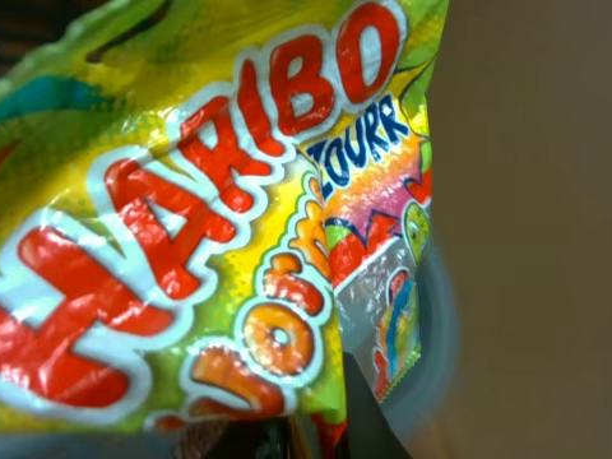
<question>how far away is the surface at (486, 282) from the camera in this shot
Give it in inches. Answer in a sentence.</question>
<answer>From the lens, the surface at (486, 282) is about 12.9 in away.</answer>
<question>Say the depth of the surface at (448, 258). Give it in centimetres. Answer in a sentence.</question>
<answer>In this image, the depth of the surface at (448, 258) is roughly 32.8 cm.</answer>
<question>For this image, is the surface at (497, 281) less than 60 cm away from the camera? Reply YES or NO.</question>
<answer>YES</answer>
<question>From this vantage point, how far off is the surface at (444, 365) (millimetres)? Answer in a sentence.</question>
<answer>The range from the camera to the surface at (444, 365) is 313 mm.</answer>
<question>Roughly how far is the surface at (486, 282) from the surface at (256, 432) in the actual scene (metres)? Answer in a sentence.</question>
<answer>The direct distance between the surface at (486, 282) and the surface at (256, 432) works out to 0.306 m.</answer>
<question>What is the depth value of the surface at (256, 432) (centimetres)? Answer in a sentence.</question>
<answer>In this image, the depth of the surface at (256, 432) is roughly 6.3 cm.</answer>
